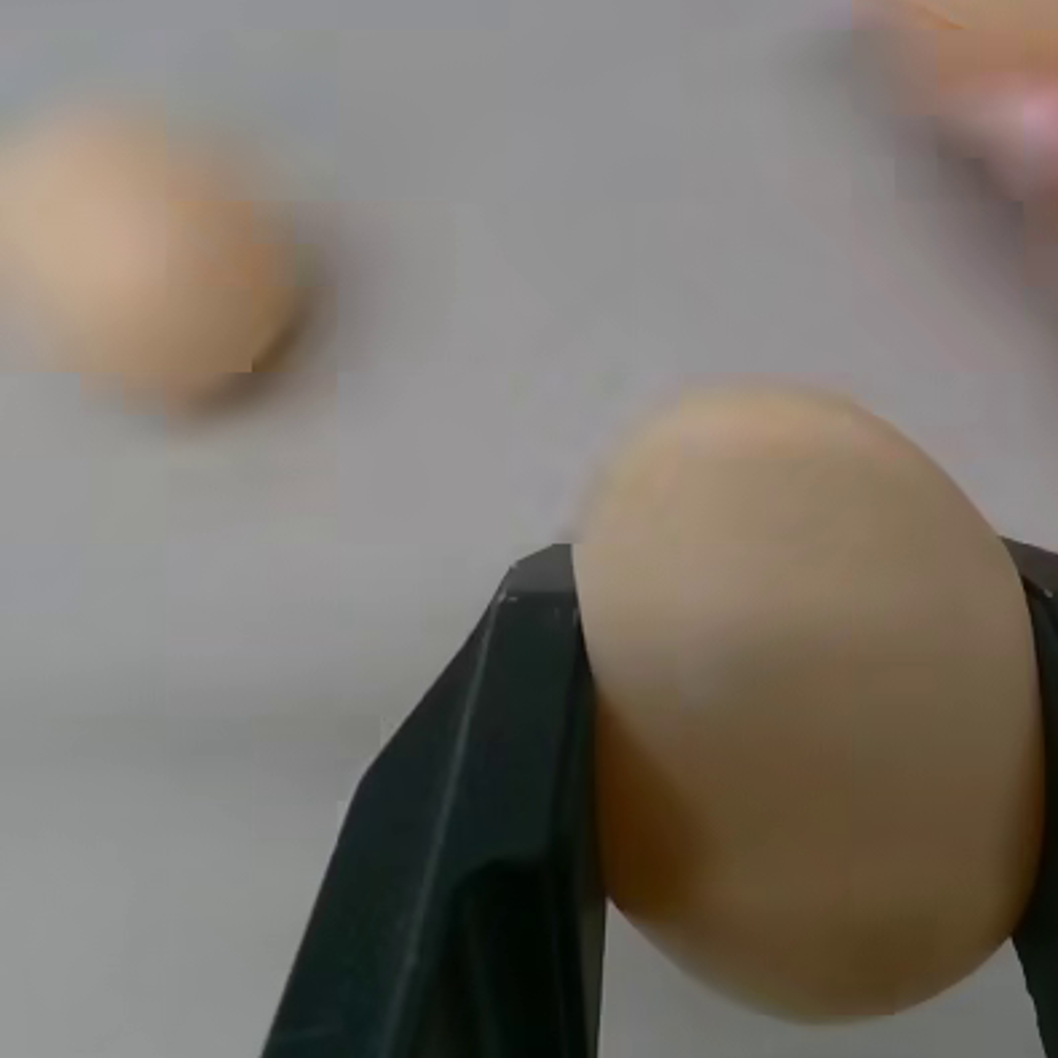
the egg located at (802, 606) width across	30 millimetres
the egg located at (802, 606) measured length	45 millimetres
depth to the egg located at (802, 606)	70 millimetres
